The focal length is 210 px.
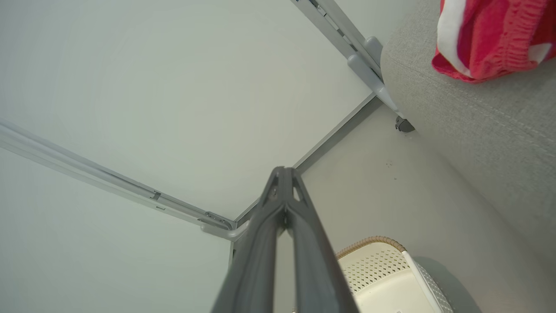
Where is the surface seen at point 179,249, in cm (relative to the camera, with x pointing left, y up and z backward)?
(39.9, -37.9, -86.0)

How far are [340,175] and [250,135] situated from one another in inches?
14.84

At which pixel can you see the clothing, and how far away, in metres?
(487, 38), 0.174 metres

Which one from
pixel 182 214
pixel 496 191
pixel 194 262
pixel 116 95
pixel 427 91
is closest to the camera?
pixel 496 191

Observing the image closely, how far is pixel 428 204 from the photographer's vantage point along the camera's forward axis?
0.507m

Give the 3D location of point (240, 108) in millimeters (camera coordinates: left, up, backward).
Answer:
(135, 174, -780)

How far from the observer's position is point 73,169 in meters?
0.803

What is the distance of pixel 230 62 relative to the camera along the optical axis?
2.249 feet

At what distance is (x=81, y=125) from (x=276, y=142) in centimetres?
74.9

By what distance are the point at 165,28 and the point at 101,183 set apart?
0.647 meters

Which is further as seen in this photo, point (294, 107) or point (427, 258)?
point (294, 107)

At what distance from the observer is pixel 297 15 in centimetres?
61.7

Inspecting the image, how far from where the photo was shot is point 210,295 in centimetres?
81.8

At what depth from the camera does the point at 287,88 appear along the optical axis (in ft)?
2.439

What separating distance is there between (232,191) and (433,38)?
927 millimetres

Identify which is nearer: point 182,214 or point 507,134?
point 507,134

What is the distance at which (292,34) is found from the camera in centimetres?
64.6

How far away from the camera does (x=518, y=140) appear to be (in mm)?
176
